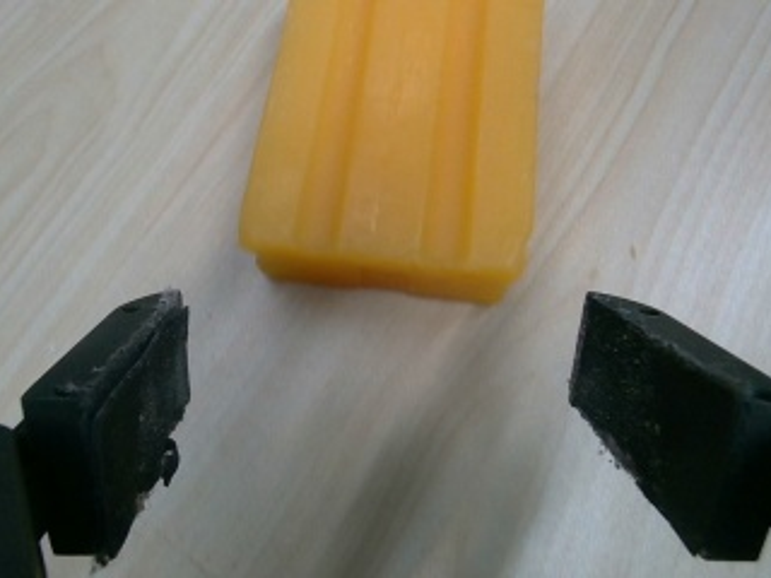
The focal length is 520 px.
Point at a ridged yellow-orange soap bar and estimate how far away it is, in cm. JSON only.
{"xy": [389, 201], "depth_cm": 12.8}
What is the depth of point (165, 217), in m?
0.165
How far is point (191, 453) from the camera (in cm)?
14.3
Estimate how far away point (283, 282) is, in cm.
15.5
